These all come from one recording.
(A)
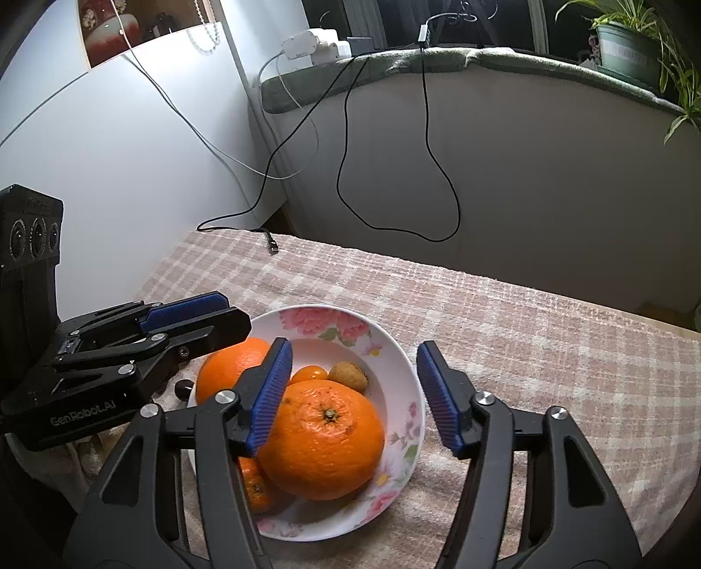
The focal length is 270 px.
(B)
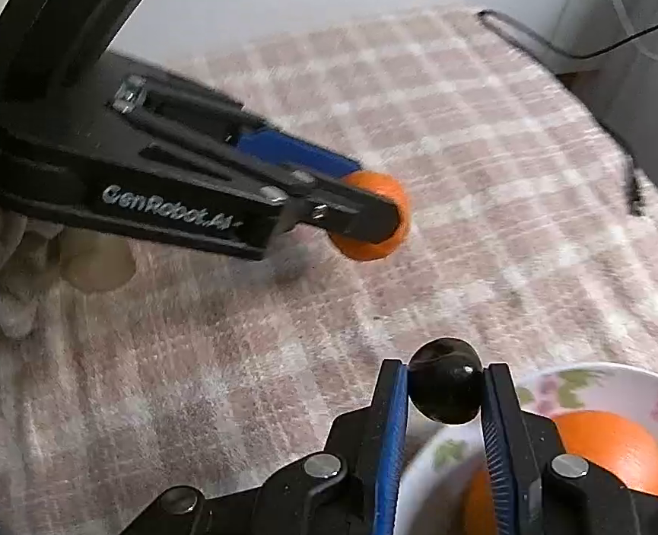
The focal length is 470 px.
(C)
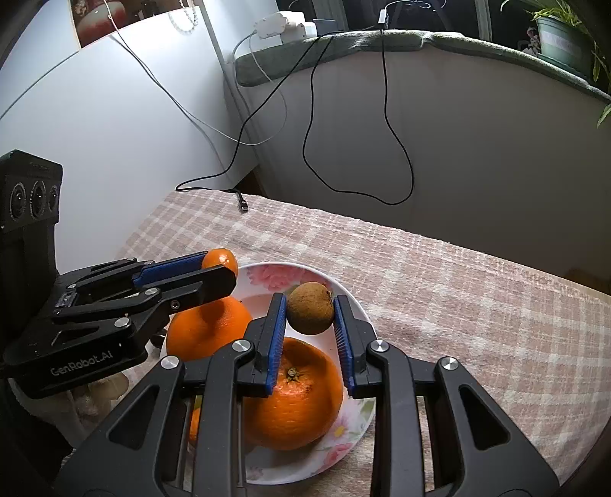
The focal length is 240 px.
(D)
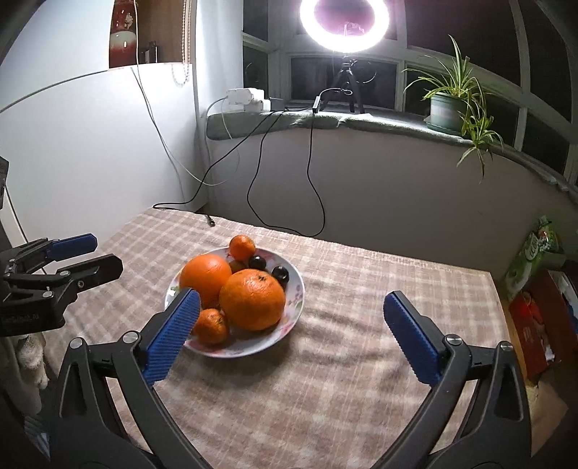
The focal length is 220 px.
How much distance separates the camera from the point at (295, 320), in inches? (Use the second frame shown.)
8.6 inches.
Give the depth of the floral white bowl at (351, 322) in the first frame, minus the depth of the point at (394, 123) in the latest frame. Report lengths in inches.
-10.7 inches.
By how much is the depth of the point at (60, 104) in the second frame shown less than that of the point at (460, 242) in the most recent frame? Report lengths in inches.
17.7 inches.
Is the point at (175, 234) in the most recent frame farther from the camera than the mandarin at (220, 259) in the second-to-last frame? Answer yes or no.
Yes.
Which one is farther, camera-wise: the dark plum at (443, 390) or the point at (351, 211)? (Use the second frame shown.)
The point at (351, 211).
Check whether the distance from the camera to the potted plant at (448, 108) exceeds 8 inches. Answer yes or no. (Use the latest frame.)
Yes.
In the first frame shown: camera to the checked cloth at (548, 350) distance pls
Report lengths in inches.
6.7 inches.
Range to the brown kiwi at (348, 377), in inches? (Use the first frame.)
6.8 inches.
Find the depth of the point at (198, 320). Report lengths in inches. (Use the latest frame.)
7.8 inches.
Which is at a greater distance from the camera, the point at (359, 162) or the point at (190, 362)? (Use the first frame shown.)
The point at (359, 162).
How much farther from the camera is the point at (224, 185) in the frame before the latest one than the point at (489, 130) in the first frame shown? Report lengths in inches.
9.6 inches.
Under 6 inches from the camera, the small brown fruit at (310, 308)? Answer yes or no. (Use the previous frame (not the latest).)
Yes.
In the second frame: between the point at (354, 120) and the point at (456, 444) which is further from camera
The point at (354, 120).
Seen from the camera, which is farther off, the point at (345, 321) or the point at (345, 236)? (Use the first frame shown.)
The point at (345, 236).
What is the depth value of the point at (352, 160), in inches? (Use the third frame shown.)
19.7 inches.
